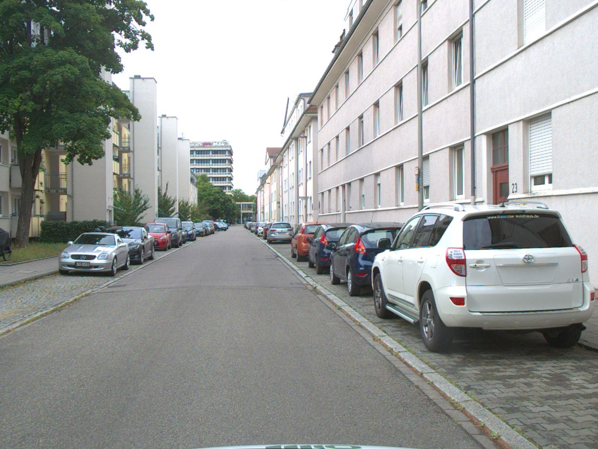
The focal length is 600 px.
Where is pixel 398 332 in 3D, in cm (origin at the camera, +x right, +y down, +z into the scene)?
(139, 144, 850)

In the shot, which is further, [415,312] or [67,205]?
[67,205]

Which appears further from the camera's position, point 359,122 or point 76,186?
point 76,186

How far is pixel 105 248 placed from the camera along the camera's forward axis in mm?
19098

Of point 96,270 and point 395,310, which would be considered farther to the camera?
point 96,270

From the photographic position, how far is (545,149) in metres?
12.6

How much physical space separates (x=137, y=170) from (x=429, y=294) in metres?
60.4

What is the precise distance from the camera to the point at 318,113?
4590 centimetres

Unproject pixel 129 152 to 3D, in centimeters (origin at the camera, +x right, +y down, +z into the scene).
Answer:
(-1886, -767, 6661)

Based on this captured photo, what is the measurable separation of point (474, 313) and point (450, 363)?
1.88 feet

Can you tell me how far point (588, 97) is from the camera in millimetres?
10707

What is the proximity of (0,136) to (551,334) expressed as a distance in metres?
31.7

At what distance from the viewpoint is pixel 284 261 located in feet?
79.7

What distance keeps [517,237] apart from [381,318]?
10.2ft

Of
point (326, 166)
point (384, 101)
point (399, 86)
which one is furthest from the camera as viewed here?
point (326, 166)

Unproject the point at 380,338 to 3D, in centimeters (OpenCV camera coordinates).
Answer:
(109, 145, 812)

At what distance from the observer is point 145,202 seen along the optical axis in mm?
56146

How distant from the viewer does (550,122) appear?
12273mm

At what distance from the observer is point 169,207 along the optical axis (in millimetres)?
74116

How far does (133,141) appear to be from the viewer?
6419 centimetres

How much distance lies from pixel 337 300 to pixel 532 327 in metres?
5.26

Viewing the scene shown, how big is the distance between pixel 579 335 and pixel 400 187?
16.8 meters

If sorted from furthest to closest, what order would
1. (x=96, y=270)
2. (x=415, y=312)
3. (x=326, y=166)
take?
(x=326, y=166) → (x=96, y=270) → (x=415, y=312)
